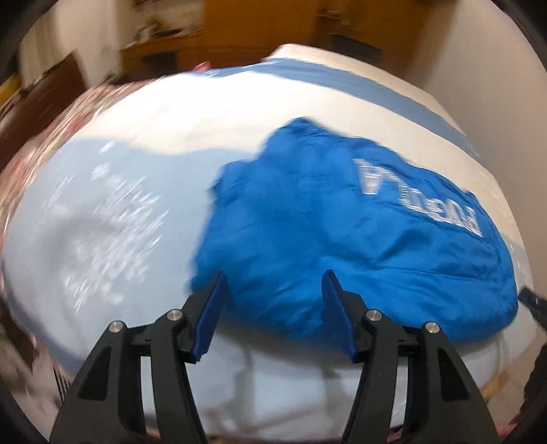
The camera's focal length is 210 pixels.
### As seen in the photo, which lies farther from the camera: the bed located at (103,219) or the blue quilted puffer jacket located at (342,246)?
bed

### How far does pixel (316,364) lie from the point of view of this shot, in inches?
6.1

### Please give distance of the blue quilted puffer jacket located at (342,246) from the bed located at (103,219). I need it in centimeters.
29.8

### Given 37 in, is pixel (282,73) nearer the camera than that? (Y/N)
Y.

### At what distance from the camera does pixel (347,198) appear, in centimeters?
19.9

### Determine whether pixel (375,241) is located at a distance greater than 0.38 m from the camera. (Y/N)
N.

